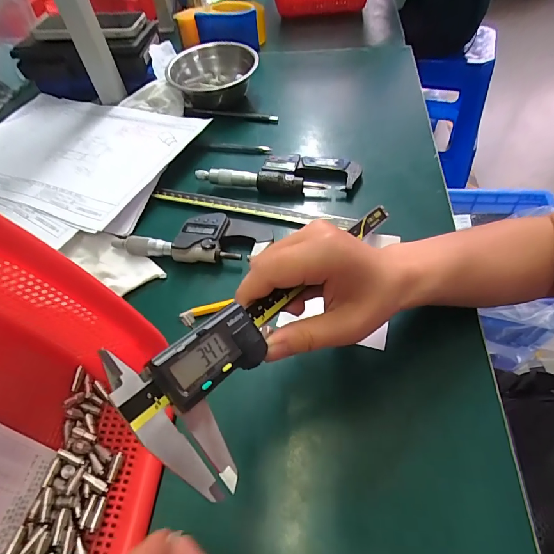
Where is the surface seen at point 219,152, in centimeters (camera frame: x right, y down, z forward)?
(-7.4, -15.8, 46.6)

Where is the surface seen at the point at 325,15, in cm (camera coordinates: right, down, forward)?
(9.3, -49.7, 69.5)

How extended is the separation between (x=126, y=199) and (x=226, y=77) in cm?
27.3

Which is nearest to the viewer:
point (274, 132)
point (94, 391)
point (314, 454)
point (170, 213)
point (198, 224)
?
point (314, 454)

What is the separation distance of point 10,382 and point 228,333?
0.535 ft

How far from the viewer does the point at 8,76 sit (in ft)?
1.857

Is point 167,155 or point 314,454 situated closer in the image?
point 314,454

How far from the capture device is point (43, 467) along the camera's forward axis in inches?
9.59

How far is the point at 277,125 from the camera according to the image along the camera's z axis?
1.593 feet

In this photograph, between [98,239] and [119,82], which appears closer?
[98,239]

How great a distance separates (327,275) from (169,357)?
9.5 cm

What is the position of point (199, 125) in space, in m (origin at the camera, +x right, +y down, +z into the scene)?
(-0.098, -0.192, 0.463)

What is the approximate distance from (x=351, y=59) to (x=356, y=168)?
27.6 centimetres

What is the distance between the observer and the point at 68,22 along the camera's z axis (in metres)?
0.440

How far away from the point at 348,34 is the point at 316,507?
803 millimetres

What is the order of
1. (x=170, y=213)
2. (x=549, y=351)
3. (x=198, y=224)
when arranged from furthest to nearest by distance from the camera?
(x=549, y=351) → (x=170, y=213) → (x=198, y=224)

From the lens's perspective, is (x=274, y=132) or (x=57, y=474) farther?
(x=274, y=132)

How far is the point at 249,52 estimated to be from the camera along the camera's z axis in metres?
0.510

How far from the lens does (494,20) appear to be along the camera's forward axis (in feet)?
5.226

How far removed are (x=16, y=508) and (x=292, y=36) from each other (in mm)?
777

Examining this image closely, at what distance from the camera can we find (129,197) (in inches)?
15.57

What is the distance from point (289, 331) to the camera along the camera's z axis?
8.23 inches

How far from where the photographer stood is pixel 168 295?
355mm
